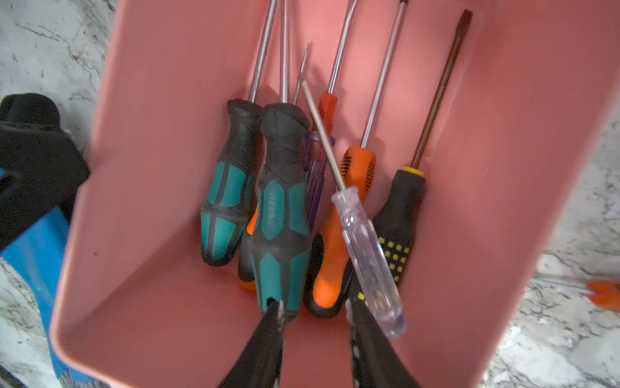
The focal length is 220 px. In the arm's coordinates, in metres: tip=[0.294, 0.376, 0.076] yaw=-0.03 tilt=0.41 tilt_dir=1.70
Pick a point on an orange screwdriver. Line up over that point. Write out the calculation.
Orange screwdriver: at (330, 268)
Where the gripper would land: (316, 275)
Offset right in the image ≈ 0.008 m
Offset up in the image ≈ 0.004 m
Image right, in the arm's axes = (cos(yaw), sin(yaw)) = (cos(-0.03), sin(-0.03)) = (1.000, -0.030)
Image up, in the arm's axes = (-sin(yaw), cos(yaw)) = (0.030, 1.000)
Move = offset right × image right + offset up × image up = 0.008 × (1.000, -0.030) + 0.004 × (0.030, 1.000) = (0.008, 0.004) m
New position = tip + move = (0.294, 0.376) + (0.008, 0.004) = (0.302, 0.380) m
Length of the move = √(0.008² + 0.004²) = 0.009 m
Lined up already (within 0.02 m)? 0.009 < 0.02, so yes
